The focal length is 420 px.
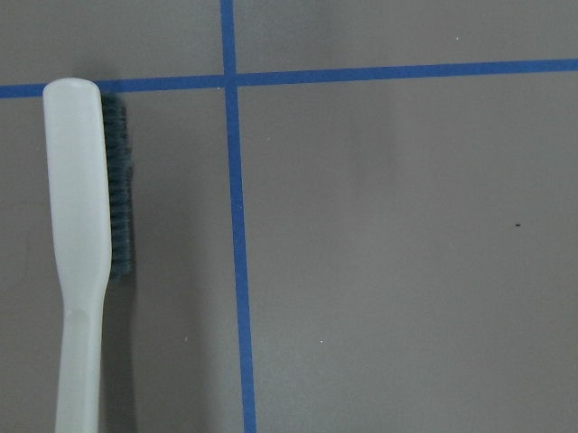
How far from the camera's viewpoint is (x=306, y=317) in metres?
0.339

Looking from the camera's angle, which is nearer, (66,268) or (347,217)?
(66,268)

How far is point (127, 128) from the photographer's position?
0.333m

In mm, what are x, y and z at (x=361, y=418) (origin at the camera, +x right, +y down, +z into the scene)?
(59, 167, 342)

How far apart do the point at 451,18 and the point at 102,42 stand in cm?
28.0

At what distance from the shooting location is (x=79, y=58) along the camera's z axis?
33.0cm

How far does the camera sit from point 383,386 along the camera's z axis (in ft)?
1.124

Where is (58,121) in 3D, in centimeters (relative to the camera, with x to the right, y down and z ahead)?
(-16.3, -6.6, 29.3)

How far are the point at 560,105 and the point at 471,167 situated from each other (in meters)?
0.090

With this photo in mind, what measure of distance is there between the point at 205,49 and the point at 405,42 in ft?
0.526

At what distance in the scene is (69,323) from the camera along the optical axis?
286 mm

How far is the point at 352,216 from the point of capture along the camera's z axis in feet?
1.112

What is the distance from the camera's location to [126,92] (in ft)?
1.088

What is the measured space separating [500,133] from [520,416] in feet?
0.773

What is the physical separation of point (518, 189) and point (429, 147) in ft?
0.270

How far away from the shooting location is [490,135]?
341 millimetres

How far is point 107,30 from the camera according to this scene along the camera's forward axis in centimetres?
32.9

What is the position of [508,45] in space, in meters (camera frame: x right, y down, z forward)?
(0.179, -0.139, 0.340)

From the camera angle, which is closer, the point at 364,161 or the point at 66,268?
the point at 66,268

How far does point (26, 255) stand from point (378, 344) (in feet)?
0.961

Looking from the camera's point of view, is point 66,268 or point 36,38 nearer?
point 66,268
